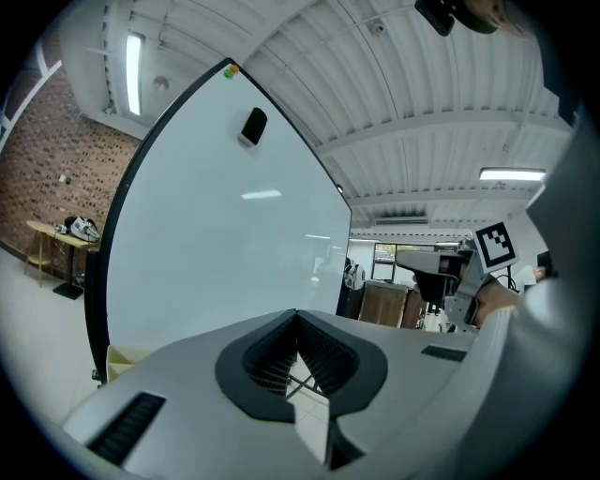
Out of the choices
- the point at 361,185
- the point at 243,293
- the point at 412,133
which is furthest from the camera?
the point at 361,185

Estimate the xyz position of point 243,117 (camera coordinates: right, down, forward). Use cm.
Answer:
(-15.2, -33.1, 30.5)

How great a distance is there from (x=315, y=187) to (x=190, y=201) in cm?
51.6

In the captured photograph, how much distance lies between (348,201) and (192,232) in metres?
3.541

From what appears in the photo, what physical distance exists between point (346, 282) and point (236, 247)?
2329 millimetres

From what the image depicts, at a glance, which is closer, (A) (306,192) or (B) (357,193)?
(A) (306,192)

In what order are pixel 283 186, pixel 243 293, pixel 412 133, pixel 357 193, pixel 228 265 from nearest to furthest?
pixel 228 265, pixel 243 293, pixel 283 186, pixel 412 133, pixel 357 193

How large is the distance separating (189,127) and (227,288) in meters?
0.373

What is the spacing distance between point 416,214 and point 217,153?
4490mm

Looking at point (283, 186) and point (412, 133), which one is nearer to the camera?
point (283, 186)

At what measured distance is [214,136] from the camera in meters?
0.254

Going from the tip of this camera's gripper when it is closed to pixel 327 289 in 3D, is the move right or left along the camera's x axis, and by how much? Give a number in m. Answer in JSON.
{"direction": "right", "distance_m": 0.165}

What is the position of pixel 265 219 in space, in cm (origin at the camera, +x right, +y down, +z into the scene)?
(-9.5, -5.3, 40.2)

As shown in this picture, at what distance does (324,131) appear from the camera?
1672mm

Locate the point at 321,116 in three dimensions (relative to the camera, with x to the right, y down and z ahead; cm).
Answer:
(28.1, -152.1, 144.1)

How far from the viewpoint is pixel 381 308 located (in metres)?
2.224

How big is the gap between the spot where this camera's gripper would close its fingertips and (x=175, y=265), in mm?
264

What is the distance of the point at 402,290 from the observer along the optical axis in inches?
82.39

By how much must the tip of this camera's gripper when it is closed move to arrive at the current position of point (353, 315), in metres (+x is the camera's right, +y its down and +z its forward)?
(1.056, 1.443, 2.321)

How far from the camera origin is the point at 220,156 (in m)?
0.276

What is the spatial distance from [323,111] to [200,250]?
6.455 feet

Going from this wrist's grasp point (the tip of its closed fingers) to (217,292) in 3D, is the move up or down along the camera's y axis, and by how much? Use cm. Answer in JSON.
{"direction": "down", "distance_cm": 7.2}

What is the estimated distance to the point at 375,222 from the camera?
3.819 metres

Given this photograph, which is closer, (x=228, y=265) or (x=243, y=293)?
(x=228, y=265)

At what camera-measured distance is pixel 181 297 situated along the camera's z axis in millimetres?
222

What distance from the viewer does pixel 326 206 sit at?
0.740m

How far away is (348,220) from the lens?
109.2 cm
